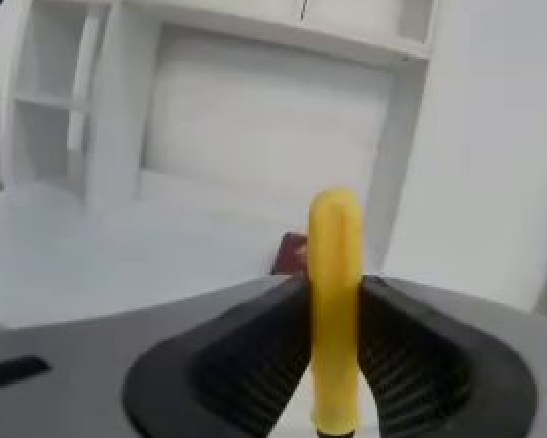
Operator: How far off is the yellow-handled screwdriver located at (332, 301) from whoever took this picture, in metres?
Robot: Roughly 0.116 metres.
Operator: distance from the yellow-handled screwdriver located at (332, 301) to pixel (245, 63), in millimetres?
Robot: Roughly 830 millimetres.
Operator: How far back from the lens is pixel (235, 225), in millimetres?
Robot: Roughly 868 millimetres.
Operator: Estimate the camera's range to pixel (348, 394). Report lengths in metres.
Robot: Roughly 0.125 metres.
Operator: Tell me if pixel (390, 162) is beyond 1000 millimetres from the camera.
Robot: No.
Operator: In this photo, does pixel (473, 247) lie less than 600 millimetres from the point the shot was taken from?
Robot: No.
